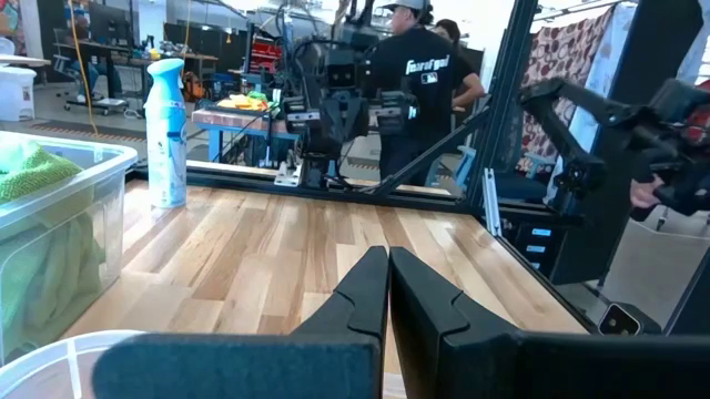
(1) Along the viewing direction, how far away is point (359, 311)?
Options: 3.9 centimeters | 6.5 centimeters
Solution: 6.5 centimeters
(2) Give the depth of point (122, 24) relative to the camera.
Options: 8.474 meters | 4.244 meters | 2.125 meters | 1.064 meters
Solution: 4.244 meters
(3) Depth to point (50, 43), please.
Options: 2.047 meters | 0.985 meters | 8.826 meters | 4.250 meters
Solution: 4.250 meters
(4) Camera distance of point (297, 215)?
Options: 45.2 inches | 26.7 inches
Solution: 26.7 inches
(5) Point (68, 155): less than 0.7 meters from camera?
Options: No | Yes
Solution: Yes
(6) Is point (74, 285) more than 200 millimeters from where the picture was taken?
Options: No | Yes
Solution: Yes
